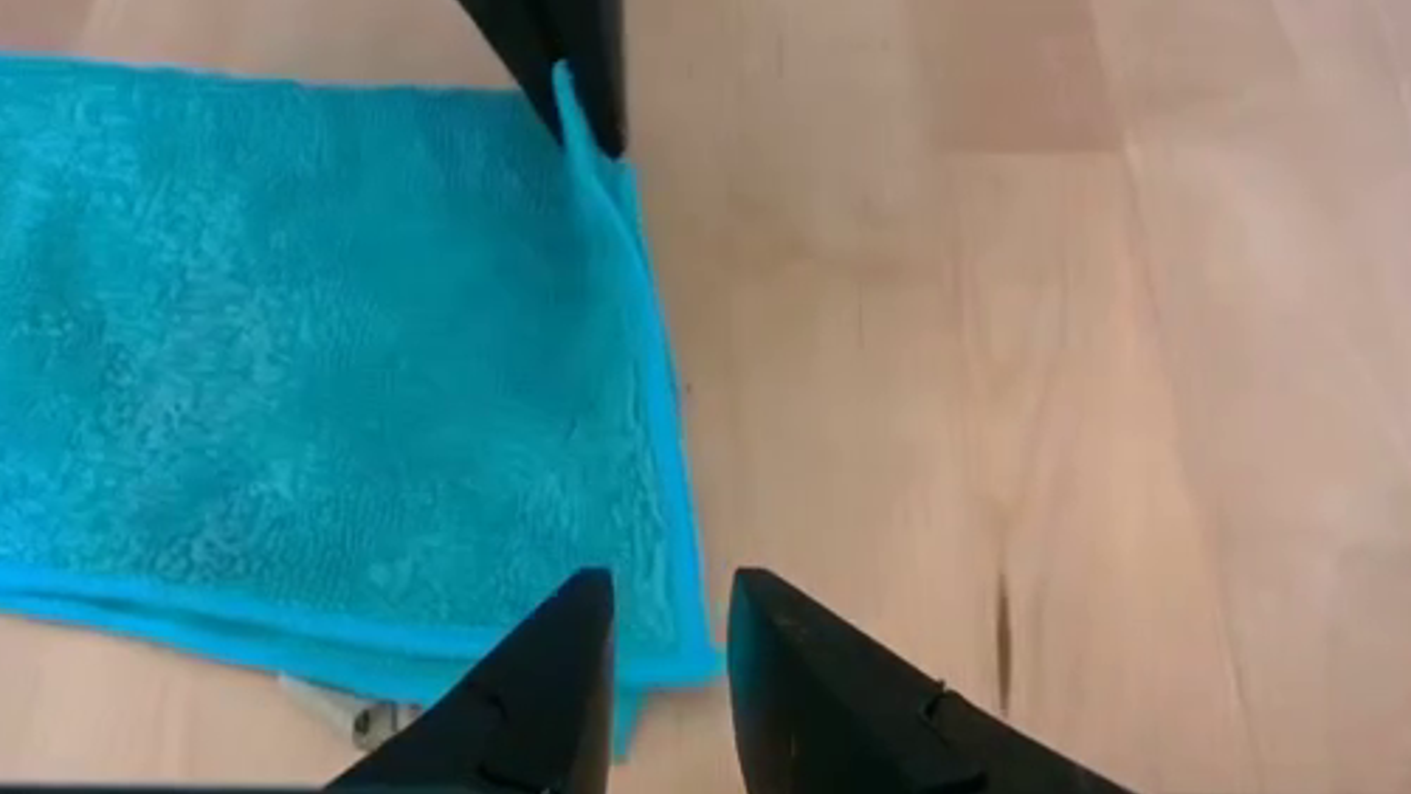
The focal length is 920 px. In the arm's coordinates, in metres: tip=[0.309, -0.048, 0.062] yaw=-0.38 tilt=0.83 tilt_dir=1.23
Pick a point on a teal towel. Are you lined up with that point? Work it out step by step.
Teal towel: at (176, 350)
Spot straight below the gripper: (658, 731)
Offset right in the image ~ -0.110 m
Offset up in the image ~ 0.086 m
Image right, in the arm's axes = (cos(yaw), sin(yaw)) = (cos(-0.38), sin(-0.38)) = (0.929, -0.371)
Image up, in the arm's axes = (-sin(yaw), cos(yaw)) = (0.371, 0.929)
Move = offset right * image right + offset up * image up = -0.110 * (0.929, -0.371) + 0.086 * (0.371, 0.929) = (-0.070, 0.121) m
New position = tip + move = (0.309, -0.048) + (-0.070, 0.121) = (0.239, 0.073) m
Length of the move = sqrt((-0.070)**2 + 0.121**2) = 0.140 m
Lined up (within 0.02 m)? 0.140 >= 0.02, so no
